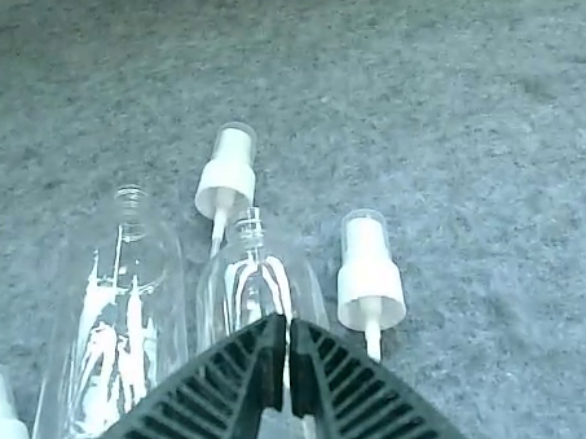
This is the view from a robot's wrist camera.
> How far apart are the spot at pixel (159, 320) and the spot at pixel (569, 365) in real space, point to point, in cm?
13.1
> Estimate the true distance between the spot at pixel (554, 409) and the spot at pixel (322, 215). I need it in cm.
11.0
> How much farther into the scene does the spot at pixel (322, 215) lie than the spot at pixel (569, 365), in cm?
5.3
> What is the distance between the spot at pixel (401, 20) and the spot at pixel (32, 7), measured point to point, in cm?
23.0
> Who is nearer to the camera, the spot at pixel (88, 389) or the spot at pixel (32, 7)?
spot at pixel (88, 389)
> How far does the camera sit from the spot at pixel (401, 20), in cm?
31.4
> Say the depth of the spot at pixel (159, 320). I need it in cm.
18.3
